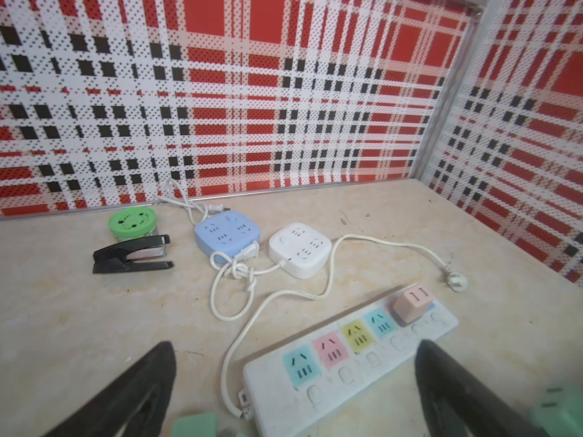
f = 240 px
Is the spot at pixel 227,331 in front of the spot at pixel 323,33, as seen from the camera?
yes

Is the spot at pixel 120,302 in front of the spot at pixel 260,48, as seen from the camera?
yes

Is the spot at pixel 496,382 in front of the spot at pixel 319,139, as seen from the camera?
yes

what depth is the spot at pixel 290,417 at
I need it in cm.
24.4 centimeters.

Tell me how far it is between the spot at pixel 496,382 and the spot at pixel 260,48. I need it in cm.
Roughly 64.9 centimeters.

